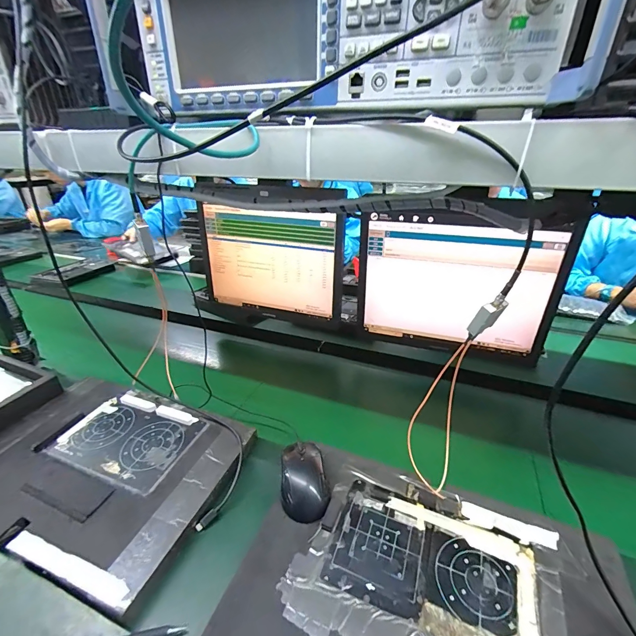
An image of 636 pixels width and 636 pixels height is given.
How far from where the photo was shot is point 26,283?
1084 millimetres

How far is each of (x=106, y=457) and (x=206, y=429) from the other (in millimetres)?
140

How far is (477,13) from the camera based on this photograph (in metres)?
0.271

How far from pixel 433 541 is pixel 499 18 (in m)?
0.512

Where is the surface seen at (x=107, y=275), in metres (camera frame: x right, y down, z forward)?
(-0.772, -0.156, 1.219)

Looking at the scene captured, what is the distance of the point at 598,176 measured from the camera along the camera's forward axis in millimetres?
271

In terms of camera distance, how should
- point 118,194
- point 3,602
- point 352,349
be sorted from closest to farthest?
point 3,602
point 352,349
point 118,194

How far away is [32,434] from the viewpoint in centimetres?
51.4

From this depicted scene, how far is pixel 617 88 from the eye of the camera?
0.266 m

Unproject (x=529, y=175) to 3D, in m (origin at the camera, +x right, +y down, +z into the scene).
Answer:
(0.177, -0.119, 0.279)

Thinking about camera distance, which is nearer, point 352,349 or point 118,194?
point 352,349

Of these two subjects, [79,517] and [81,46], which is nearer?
[79,517]

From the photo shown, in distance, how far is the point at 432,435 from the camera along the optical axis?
555 millimetres

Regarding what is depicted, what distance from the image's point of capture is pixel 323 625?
1.057 feet

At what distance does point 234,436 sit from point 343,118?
1.482 feet

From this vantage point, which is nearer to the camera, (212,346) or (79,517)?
(79,517)

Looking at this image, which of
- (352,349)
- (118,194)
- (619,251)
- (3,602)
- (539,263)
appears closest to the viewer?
(3,602)

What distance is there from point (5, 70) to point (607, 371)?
1.165 metres

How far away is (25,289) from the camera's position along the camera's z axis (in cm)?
106.2

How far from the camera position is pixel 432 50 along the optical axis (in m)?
0.290

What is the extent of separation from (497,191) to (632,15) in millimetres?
152

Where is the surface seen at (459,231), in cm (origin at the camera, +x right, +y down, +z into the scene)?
(25.7, -15.8, 60.5)

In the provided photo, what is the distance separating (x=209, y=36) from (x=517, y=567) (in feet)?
2.327
